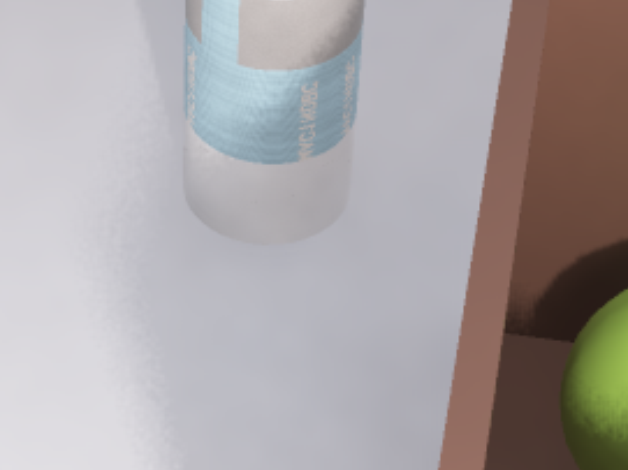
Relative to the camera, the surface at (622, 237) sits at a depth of eight hundred fifty-five millimetres.
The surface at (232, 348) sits eight hundred ninety-two millimetres from the camera.
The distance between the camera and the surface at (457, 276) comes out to nine hundred nineteen millimetres.
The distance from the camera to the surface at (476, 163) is nine hundred fifty-nine millimetres.
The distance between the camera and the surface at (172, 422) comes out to eight hundred sixty-nine millimetres.
